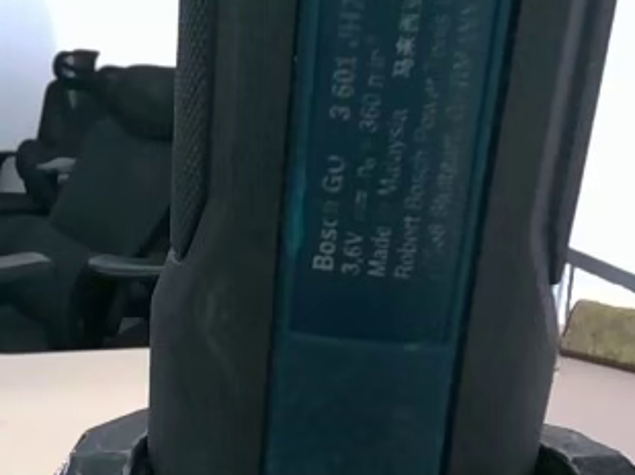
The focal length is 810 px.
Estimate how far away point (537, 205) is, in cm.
6.2
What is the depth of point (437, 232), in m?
0.060
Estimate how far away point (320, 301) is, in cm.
6.2
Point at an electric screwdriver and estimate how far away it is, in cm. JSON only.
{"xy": [398, 17], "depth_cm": 5.7}
